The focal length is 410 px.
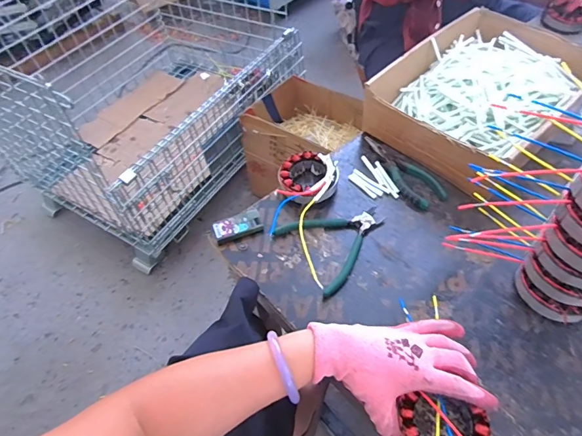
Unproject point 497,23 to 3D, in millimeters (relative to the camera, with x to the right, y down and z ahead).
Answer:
(362, -341, 722)

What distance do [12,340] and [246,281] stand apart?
3.215ft

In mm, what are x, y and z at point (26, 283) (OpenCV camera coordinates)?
(-796, 198, 1243)

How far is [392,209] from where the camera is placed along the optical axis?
1.941 feet

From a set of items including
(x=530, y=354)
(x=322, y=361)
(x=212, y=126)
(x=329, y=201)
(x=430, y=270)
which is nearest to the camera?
(x=322, y=361)

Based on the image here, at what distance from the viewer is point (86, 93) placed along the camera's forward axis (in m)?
1.430

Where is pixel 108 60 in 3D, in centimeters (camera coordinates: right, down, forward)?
(-65.7, -56.7, 148.6)

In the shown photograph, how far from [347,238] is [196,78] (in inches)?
49.01

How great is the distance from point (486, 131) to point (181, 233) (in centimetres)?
85.2

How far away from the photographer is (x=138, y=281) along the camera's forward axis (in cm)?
121.7

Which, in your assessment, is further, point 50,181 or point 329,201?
point 50,181

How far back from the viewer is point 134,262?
1220mm

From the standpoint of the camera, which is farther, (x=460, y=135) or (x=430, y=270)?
(x=460, y=135)

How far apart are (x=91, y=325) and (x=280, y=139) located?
73.9 centimetres

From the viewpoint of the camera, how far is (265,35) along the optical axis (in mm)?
1460

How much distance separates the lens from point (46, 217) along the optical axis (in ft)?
4.523

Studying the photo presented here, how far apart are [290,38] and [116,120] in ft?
2.258

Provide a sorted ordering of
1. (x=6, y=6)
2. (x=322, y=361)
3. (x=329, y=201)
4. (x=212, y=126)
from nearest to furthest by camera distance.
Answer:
(x=322, y=361)
(x=329, y=201)
(x=212, y=126)
(x=6, y=6)

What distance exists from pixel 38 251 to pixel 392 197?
3.942ft

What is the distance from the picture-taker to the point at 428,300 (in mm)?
502

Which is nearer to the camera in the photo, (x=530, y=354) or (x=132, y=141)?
(x=530, y=354)

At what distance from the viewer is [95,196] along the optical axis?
1.088 meters

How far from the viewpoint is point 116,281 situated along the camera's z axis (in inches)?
48.01
